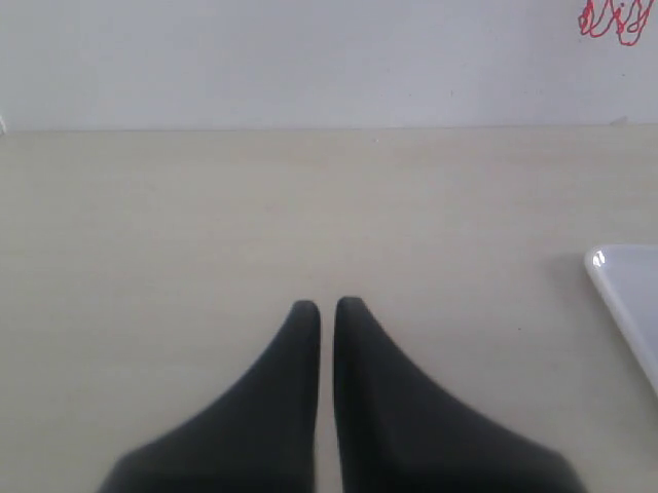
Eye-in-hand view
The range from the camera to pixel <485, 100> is 662 millimeters.
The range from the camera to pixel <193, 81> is 664 millimeters.
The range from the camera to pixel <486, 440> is 61 millimeters.
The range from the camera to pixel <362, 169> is 591 millimeters.
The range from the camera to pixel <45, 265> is 455 millimeters.
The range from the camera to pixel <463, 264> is 437 millimeters.
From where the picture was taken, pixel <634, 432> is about 303 millimeters away.
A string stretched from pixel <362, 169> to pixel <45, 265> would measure 337 millimeters.
